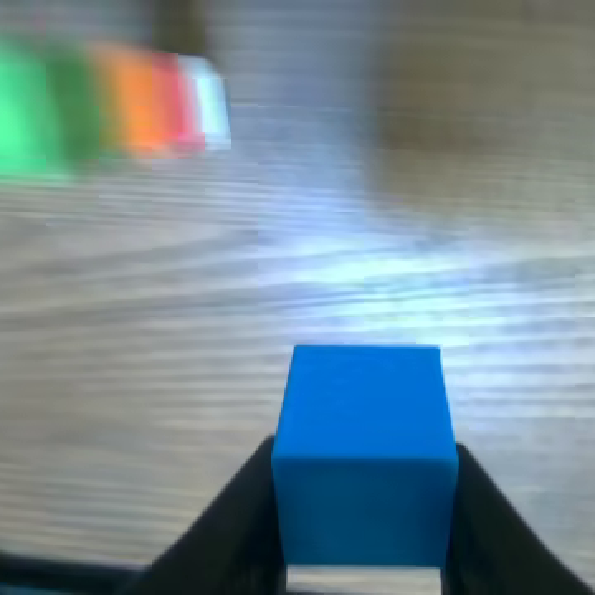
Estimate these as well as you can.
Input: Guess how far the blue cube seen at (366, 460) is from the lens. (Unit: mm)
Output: 77 millimetres
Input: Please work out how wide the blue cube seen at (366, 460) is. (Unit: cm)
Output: 2.6 centimetres
